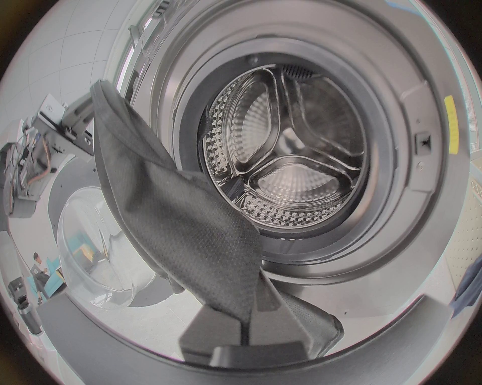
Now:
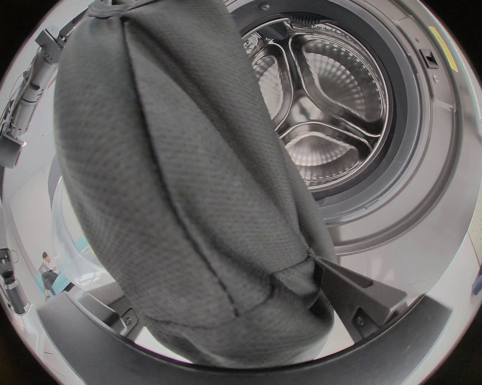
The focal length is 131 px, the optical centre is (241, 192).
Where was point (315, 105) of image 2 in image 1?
[300, 140]
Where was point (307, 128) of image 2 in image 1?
[290, 161]
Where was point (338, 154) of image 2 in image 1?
[319, 183]
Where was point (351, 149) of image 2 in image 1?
[332, 180]
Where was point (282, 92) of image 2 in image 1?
[270, 120]
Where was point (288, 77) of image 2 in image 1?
[276, 108]
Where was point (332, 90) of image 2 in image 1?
[319, 123]
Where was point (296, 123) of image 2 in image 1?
[282, 153]
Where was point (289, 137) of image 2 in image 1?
[275, 166]
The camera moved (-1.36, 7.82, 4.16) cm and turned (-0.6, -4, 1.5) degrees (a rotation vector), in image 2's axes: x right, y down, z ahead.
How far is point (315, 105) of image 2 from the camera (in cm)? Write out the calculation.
Same point in image 1: (300, 140)
Lens distortion: too large to triangulate
Estimated depth: about 29.3 cm
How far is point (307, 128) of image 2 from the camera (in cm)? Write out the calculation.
Same point in image 1: (290, 161)
Lens distortion: too large to triangulate
Estimated depth: about 34.4 cm
